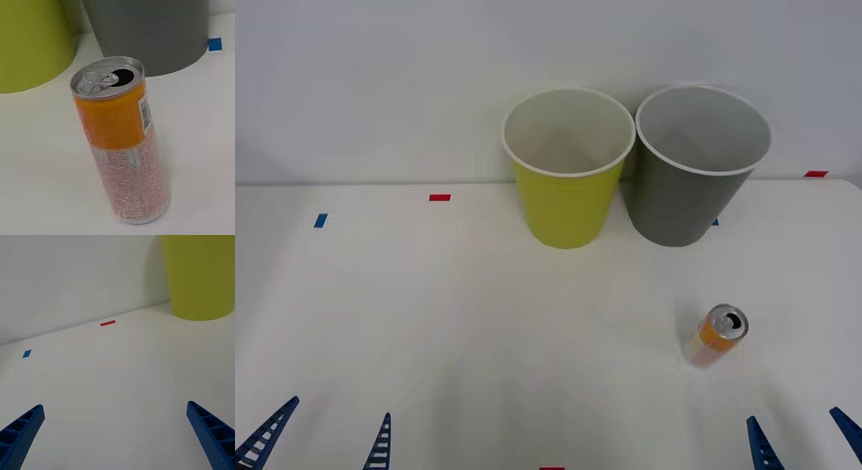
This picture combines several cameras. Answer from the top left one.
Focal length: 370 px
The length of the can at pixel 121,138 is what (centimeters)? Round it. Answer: 14 centimetres
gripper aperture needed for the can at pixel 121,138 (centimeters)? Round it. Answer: 5 centimetres
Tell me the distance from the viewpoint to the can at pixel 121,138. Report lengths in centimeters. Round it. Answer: 25 centimetres
